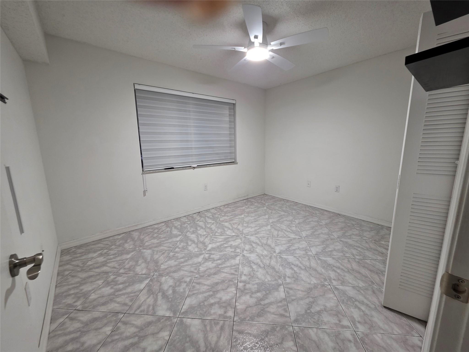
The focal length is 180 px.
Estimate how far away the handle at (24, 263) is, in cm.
49.4
